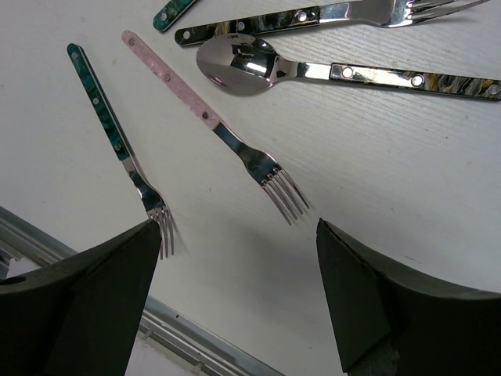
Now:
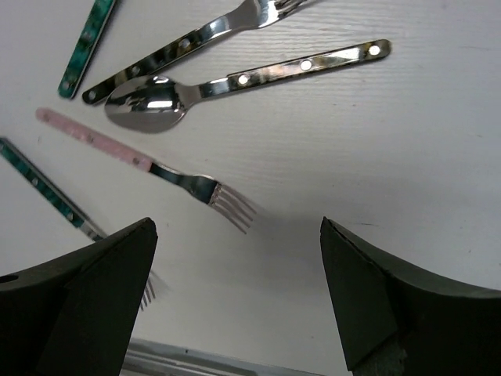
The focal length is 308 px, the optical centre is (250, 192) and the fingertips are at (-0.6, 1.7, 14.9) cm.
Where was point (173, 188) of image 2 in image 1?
[231, 155]
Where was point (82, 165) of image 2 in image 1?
[148, 101]
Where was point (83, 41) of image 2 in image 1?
out of view
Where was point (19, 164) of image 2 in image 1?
[87, 78]
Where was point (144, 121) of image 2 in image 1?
[232, 78]
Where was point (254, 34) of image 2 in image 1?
[374, 32]
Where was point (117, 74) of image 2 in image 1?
[219, 23]
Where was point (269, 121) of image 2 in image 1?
[353, 123]
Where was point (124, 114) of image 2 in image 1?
[215, 65]
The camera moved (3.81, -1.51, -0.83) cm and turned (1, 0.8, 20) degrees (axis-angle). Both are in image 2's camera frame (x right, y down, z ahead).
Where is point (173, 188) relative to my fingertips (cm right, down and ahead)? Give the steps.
Match in image 1: (231, 155)
Lens distortion: small
Without the rotation = (231, 155) rotated by (-1, -0.8, -20) degrees = (216, 170)
Shift in x = 216 - 173 = 43 px
Pixels from centre = 216 - 250 = -34 px
Depth = (focal length * move right - pixels from centre * move ahead) / shift = (308 * 3.81 - (-34) * (-0.83)) / 43 = (1173.48 - 28.22) / 43 = 1145.26 / 43 = 26.6 cm
Right of the camera = (x - centre x) * depth / focal length = (173 - 250) * 26.6 / 308 = -6.7 cm
Down from the camera = (y - centre y) * depth / focal length = (188 - 192) * 26.6 / 308 = -0.3 cm
From the fingertips = (right, down, depth) - fingertips = (-6.7, -0.3, 26.6) - (-0.6, 1.7, 14.9) = (-6.1, -2.0, 11.7) cm
Between the fingers? no
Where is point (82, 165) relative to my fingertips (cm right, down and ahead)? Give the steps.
Match in image 1: (148, 101)
Lens distortion: small
Without the rotation = (148, 101) rotated by (-1, -0.8, -20) degrees = (120, 147)
Shift in x = 120 - 82 = 38 px
Pixels from centre = 120 - 250 = -130 px
Depth = (focal length * move right - pixels from centre * move ahead) / shift = (308 * 3.81 - (-130) * (-0.83)) / 38 = (1173.48 - 107.9) / 38 = 1065.58 / 38 = 28.0 cm
Right of the camera ~ -15.5 cm
Down from the camera ~ -2.5 cm
From the fingertips = (right, down, depth) - fingertips = (-15.5, -2.5, 28.0) - (-0.6, 1.7, 14.9) = (-14.9, -4.2, 13.1) cm
Between the fingers? no
